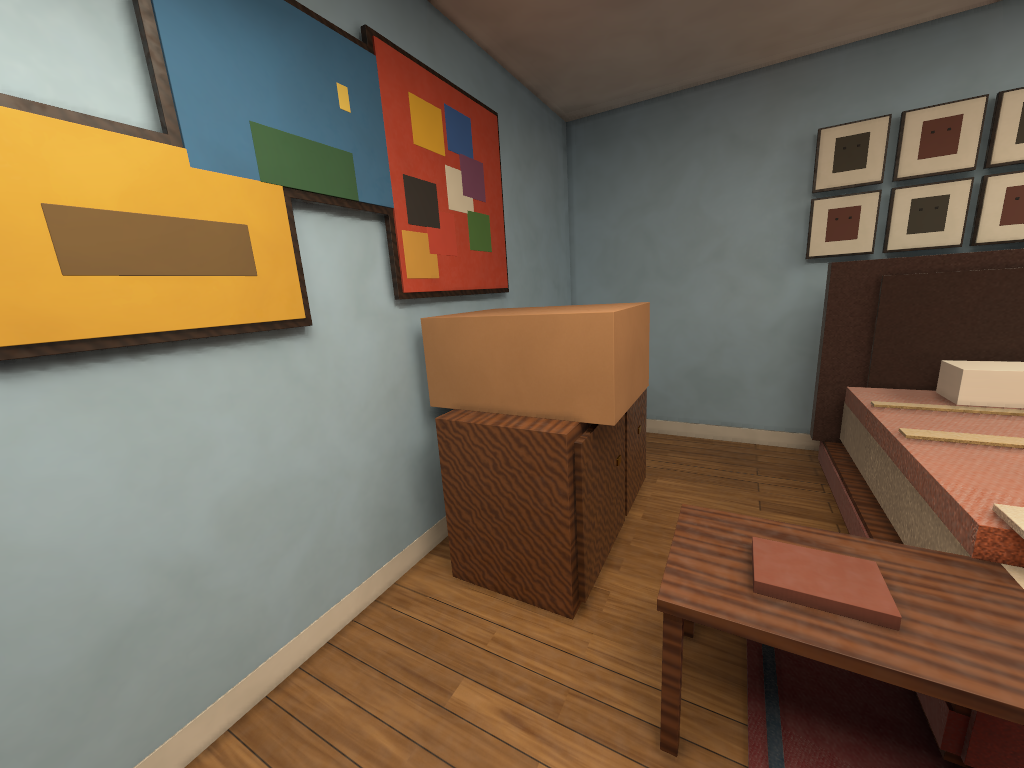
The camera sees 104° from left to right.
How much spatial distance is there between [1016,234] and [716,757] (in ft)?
11.133

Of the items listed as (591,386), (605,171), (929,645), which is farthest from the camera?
(605,171)

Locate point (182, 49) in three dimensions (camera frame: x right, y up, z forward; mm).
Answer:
(-919, 933, 1118)

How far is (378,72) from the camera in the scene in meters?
1.706

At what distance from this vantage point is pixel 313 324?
1573 mm

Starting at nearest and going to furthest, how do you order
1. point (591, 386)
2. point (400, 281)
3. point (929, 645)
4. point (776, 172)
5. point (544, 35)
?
point (929, 645), point (591, 386), point (400, 281), point (544, 35), point (776, 172)

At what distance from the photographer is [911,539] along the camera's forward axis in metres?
1.591

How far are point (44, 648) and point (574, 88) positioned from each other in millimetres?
3863

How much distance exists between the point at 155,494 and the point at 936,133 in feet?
14.198

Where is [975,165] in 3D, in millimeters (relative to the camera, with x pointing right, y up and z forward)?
(2832, 1335, 2451)

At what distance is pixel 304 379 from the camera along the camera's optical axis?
155.3 cm

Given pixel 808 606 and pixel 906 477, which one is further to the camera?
pixel 906 477

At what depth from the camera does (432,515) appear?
2.273 m

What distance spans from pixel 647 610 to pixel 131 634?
180.7 centimetres

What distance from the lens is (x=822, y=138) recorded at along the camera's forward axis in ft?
9.007

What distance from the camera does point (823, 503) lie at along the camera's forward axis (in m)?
2.484

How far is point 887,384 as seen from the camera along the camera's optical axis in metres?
2.525

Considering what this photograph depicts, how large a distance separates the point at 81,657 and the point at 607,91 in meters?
4.051

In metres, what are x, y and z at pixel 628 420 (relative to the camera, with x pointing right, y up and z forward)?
(0.660, -0.207, 2.273)

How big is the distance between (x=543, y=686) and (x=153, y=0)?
239.2cm

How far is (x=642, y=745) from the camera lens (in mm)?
1246

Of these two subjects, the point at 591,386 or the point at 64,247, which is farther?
the point at 591,386

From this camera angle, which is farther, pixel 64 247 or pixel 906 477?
pixel 906 477
